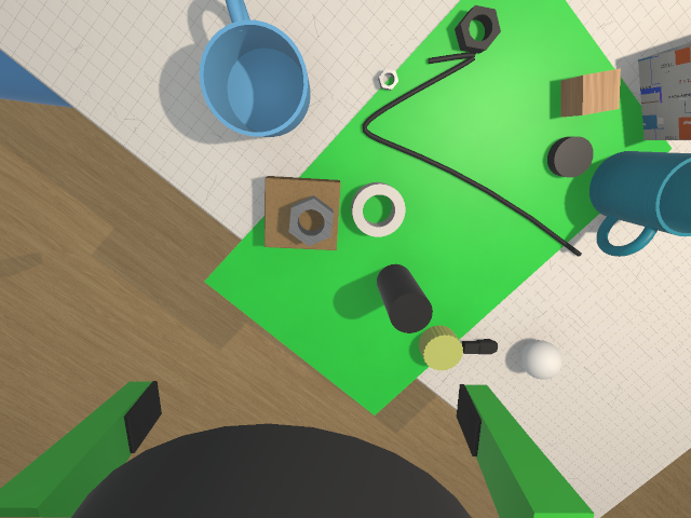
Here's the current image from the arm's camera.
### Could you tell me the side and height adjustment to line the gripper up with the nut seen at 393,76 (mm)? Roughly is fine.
54 millimeters to the right; 131 millimeters up.

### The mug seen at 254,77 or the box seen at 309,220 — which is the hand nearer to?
The box.

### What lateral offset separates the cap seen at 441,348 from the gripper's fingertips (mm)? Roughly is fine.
114 millimeters to the right.

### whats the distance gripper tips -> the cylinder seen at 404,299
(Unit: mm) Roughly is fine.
237 millimeters.

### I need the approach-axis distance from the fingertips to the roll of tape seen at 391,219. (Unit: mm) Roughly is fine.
287 millimeters.

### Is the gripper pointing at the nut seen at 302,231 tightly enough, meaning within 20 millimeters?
No.

